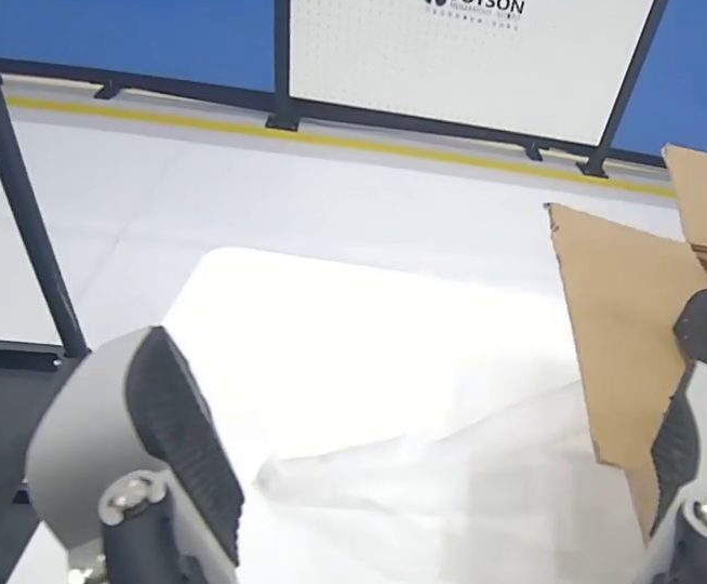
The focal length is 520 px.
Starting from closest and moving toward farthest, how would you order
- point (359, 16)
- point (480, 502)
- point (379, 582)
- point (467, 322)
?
point (379, 582) → point (480, 502) → point (467, 322) → point (359, 16)

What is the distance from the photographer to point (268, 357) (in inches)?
17.99

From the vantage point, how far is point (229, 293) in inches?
20.41

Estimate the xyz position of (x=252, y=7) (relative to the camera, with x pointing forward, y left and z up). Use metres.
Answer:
(2.108, 0.380, 1.080)

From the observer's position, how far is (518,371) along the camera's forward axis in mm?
465

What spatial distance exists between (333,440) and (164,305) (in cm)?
116.4

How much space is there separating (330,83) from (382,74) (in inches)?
8.78

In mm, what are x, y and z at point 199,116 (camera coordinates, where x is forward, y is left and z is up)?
(2415, 661, 760)

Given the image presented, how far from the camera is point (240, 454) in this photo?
1.237 ft

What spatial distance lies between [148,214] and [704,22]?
2.31 metres

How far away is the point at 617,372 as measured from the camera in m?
0.23

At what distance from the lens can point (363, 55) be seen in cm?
221.7

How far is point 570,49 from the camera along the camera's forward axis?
2.17 meters

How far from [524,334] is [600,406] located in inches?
12.00

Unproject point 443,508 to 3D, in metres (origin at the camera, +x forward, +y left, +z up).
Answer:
(0.350, -0.064, -0.154)

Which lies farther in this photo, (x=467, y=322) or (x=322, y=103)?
(x=322, y=103)

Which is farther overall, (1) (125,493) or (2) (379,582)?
(2) (379,582)

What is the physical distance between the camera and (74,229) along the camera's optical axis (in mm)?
1685

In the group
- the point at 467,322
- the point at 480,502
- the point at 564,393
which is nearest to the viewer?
the point at 480,502

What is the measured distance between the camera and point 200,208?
1842 millimetres

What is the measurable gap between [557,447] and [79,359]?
59.5cm

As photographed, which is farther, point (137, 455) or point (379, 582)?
point (379, 582)

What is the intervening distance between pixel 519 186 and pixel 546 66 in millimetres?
527
